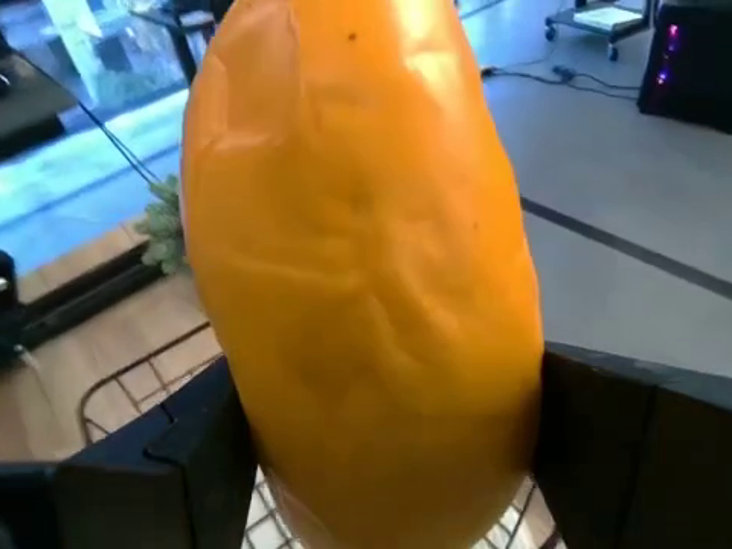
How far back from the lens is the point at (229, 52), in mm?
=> Roughly 79 mm from the viewpoint.
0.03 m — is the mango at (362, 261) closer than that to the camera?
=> no
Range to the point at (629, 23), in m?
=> It's about 2.994 m away.
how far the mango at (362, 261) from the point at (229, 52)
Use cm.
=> About 4.1 cm apart.
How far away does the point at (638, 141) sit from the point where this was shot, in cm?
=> It's roughly 243.0 cm from the lens.
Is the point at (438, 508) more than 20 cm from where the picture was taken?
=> no
